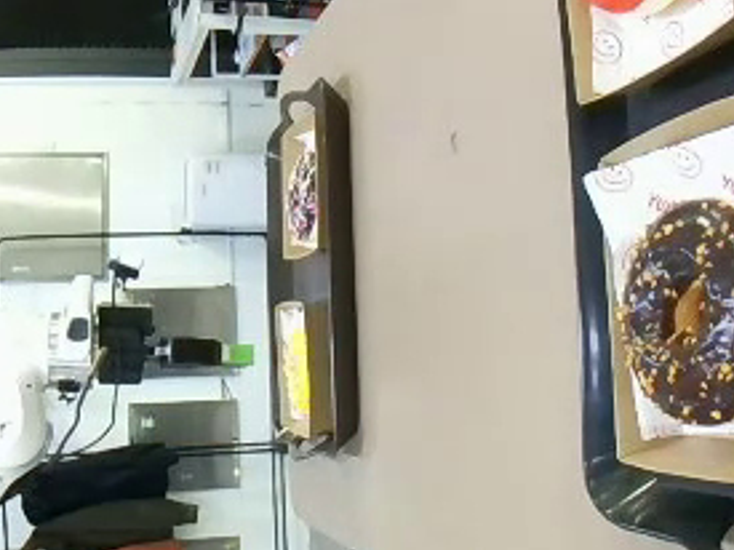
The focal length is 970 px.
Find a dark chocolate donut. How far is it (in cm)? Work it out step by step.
Position in the image: (705, 369)
Edge pixels: (700, 201), (700, 423)
Apparent span = 423 − 201 = 222 px
Physical span ≈ 9.1 cm
Depth = focal length × physical span ÷ apparent span = 970 × 9.1 ÷ 222 = 39.8 cm
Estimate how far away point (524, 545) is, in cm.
62.8
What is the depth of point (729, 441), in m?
0.383
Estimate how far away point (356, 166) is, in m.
0.930
